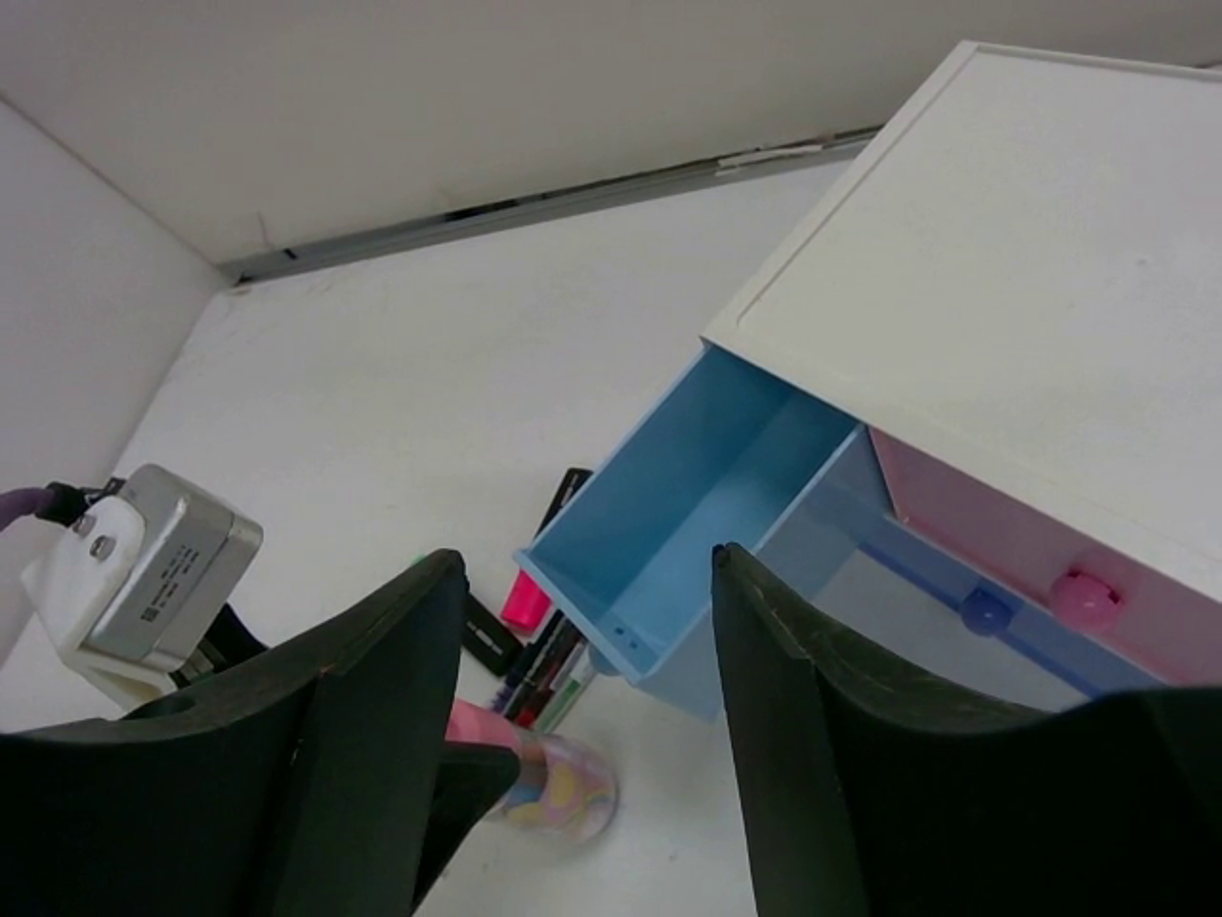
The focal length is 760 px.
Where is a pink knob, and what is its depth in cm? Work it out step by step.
Pixel: (1087, 598)
Edge pixels: (1072, 626), (1097, 575)
Span in the image = √((1097 - 1072)² + (626 - 575)²) = 57 px
Physical span ≈ 1.7 cm
Distance = focal length · physical span / span in the image = 760 · 1.7 / 57 = 22.7 cm
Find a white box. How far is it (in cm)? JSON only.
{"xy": [1032, 268], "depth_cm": 24.5}
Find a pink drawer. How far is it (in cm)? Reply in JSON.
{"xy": [1012, 526], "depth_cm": 23.5}
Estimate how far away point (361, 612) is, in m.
0.11
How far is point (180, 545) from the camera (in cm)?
17.9
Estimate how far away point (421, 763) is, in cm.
11.3
